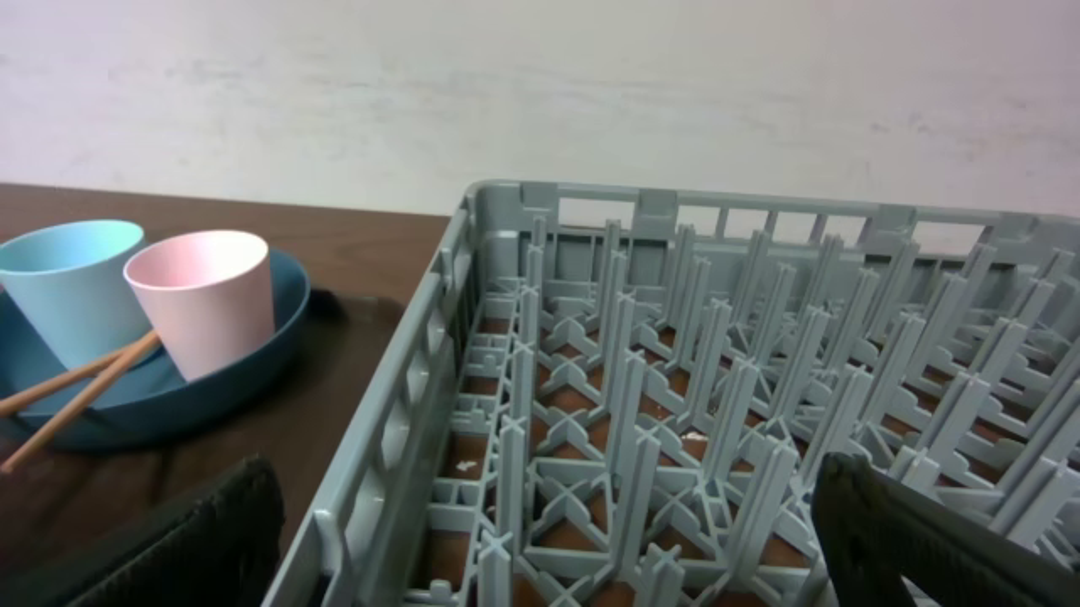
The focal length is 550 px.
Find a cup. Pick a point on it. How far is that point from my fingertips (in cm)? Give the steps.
Where the fingertips would meet: at (533, 502), depth ≈ 9.5 cm
Cup: at (226, 294), depth ≈ 30.9 cm
Forward = object depth − fingertip depth = 30.9 − 9.5 = 21.4 cm
Right of the fingertips ≈ -17.4 cm
Down from the fingertips ≈ -3.9 cm
Straight-line distance = √(forward² + right² + down²) = √(21.4² + (-17.4)² + (-3.9)²) = 27.9 cm
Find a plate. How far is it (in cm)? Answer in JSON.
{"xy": [152, 407], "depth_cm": 28.4}
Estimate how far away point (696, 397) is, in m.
0.33
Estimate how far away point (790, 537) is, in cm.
26.7
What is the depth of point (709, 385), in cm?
32.9
